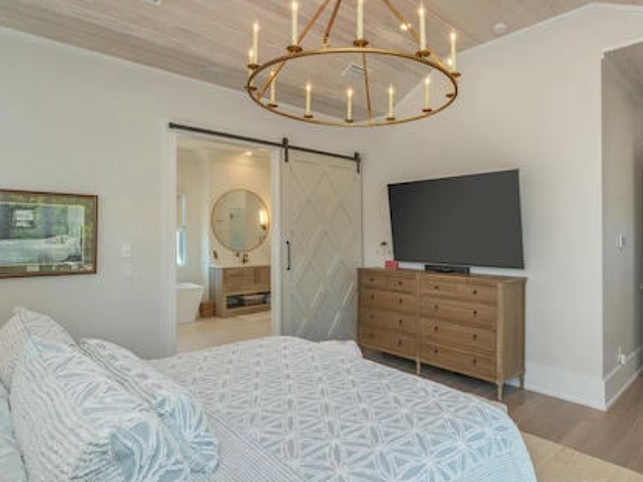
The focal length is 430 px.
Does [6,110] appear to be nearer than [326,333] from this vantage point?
Yes

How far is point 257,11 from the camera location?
10.7ft

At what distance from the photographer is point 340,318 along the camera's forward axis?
5.08 meters

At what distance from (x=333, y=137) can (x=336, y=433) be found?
412cm

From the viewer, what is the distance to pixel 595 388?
3.20 metres

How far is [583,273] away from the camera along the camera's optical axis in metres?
3.30

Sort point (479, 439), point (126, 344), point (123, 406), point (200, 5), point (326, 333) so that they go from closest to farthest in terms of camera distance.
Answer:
point (123, 406) → point (479, 439) → point (200, 5) → point (126, 344) → point (326, 333)

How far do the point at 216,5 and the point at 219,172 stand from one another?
15.4ft

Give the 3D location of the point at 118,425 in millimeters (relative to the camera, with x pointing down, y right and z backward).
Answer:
(384, -414, -927)

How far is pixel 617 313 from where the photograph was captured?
3488 mm

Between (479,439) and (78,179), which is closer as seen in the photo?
(479,439)

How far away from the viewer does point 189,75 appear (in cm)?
408

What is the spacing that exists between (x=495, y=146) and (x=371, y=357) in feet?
8.69

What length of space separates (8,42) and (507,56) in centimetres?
394

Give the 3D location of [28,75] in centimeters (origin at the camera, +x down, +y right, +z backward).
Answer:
(-120, -211, -341)

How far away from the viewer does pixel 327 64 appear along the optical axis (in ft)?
13.2

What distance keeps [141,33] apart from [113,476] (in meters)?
3.26

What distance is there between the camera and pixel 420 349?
13.5ft

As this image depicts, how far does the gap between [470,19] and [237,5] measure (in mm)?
1829

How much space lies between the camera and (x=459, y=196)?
4009 mm

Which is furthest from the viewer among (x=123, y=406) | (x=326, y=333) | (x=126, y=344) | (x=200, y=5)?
(x=326, y=333)

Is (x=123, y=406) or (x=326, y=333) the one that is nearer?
(x=123, y=406)

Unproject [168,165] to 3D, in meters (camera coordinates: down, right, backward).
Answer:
(-0.67, -1.34, -4.01)
